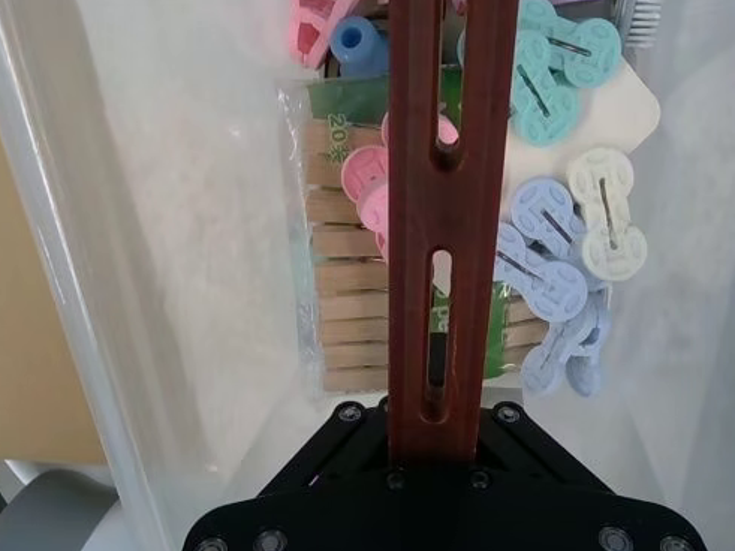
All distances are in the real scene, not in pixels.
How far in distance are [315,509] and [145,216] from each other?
9.85 inches

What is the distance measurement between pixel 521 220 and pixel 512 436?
0.13 m

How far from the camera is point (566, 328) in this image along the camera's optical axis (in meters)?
0.27

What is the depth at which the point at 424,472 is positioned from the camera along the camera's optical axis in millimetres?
125

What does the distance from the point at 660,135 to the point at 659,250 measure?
0.06 m

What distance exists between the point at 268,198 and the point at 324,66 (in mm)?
77

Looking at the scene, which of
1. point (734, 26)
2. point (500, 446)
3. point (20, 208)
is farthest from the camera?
point (20, 208)

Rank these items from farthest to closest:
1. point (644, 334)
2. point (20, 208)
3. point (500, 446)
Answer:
1. point (20, 208)
2. point (644, 334)
3. point (500, 446)

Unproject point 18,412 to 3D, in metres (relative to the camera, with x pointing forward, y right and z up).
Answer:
(0.460, -0.272, -0.107)

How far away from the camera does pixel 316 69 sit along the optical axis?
252 millimetres

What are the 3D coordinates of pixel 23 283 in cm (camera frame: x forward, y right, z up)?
(40.0, -23.3, -0.6)

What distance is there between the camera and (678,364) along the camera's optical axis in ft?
1.02

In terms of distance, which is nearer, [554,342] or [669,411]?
[554,342]

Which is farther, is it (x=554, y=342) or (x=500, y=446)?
(x=554, y=342)

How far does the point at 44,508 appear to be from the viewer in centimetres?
50.9

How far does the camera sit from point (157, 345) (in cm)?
36.0

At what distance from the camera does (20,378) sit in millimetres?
442

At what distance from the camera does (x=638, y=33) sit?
0.24m

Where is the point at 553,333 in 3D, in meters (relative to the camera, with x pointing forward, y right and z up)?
(0.270, 0.086, -0.027)

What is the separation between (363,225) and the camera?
0.26 m

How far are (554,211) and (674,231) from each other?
7.2cm

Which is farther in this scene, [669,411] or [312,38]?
[669,411]

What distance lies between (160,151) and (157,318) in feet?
0.34
